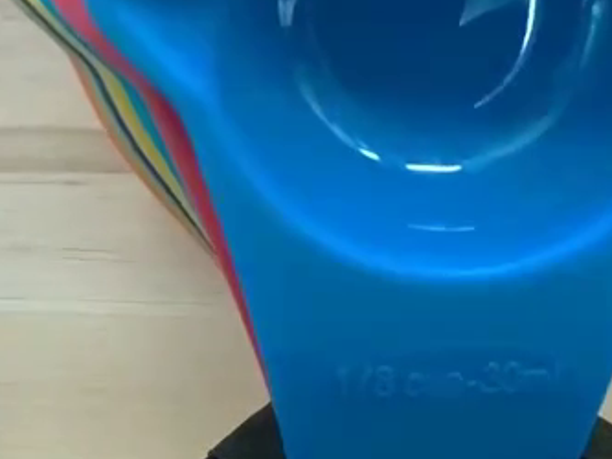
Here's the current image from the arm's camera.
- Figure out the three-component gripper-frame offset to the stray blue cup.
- Right by 0.1 cm, up by 5.1 cm and back by 2.6 cm.
